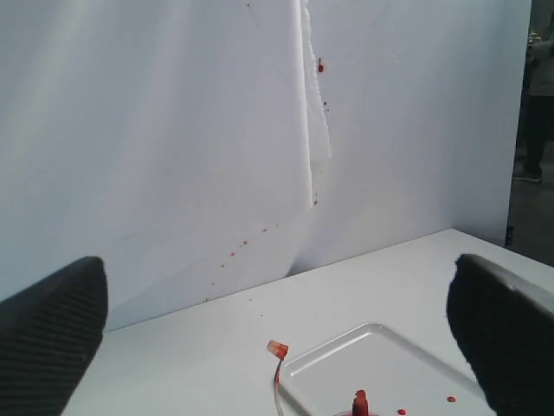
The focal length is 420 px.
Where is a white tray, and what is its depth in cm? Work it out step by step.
Position in the image: (370, 359)
Endpoints: (281, 369), (454, 369)
Size in the image = 454 - 281 = 173 px
Physical size ≈ 21.3 cm
Distance = focal length * physical size / size in the image = 420 * 21.3 / 173 = 51.7 cm
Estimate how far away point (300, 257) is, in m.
0.746
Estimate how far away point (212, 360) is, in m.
0.576
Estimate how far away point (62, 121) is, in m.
0.504
